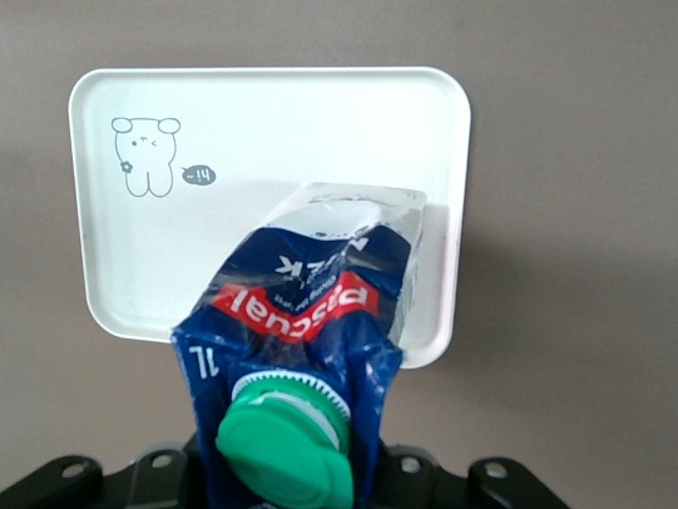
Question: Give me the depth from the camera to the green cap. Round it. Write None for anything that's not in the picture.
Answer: 11cm

